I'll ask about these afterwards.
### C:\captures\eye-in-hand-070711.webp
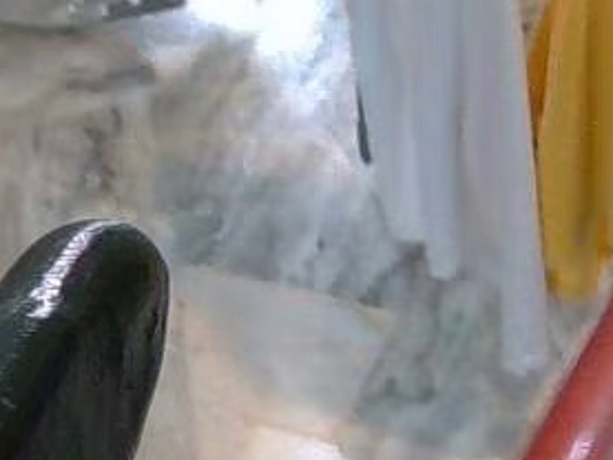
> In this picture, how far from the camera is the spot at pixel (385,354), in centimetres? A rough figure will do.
110 centimeters
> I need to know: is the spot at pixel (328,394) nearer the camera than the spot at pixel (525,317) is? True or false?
False
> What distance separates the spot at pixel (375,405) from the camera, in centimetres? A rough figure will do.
105 centimeters
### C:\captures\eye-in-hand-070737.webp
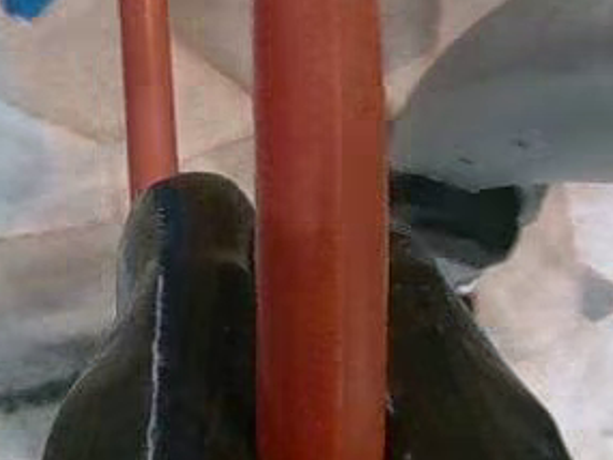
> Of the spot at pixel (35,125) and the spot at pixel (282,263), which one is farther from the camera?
The spot at pixel (35,125)
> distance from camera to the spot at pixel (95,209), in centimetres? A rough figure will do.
81 centimeters
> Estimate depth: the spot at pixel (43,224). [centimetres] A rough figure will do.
80 centimeters
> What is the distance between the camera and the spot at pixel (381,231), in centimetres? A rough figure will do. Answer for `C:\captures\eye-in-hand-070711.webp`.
126 centimeters
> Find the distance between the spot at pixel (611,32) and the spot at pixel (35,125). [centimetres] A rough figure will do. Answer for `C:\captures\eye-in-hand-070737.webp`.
63 centimeters
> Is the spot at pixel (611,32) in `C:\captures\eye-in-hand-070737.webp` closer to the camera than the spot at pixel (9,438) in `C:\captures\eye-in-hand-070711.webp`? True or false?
False
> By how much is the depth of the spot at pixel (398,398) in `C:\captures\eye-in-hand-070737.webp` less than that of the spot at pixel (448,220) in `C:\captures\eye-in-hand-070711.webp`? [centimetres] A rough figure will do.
83 centimeters
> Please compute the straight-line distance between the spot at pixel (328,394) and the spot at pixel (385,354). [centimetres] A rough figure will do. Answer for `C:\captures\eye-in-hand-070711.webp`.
9 centimeters
